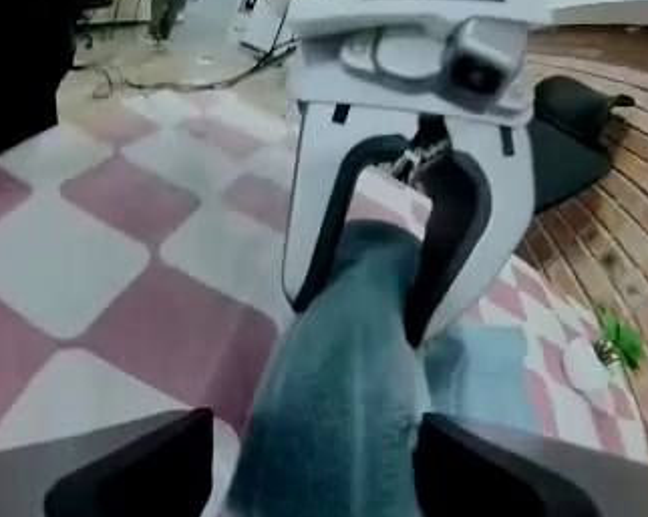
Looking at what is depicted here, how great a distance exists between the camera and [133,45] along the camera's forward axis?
244.4cm

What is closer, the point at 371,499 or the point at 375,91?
the point at 371,499

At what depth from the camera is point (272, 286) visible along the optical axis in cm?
18.2

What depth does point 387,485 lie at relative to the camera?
6.4 cm

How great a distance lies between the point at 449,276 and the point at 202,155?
222 millimetres

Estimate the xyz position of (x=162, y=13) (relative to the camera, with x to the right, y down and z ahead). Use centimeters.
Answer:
(-169.4, -261.4, 247.3)

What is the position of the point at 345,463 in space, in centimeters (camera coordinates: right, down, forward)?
(0.5, 5.2, 6.7)

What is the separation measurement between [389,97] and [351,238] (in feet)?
0.255

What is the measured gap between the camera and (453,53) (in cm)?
9.0

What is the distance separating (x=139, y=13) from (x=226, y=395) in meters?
4.516

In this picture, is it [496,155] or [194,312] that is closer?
[496,155]

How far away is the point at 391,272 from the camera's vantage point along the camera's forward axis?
0.485ft

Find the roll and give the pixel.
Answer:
(341,403)

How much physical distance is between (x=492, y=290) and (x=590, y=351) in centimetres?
12.8

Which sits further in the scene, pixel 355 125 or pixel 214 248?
pixel 214 248

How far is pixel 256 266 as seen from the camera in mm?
188

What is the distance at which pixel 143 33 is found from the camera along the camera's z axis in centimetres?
274.0

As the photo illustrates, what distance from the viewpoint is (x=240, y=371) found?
0.137 meters
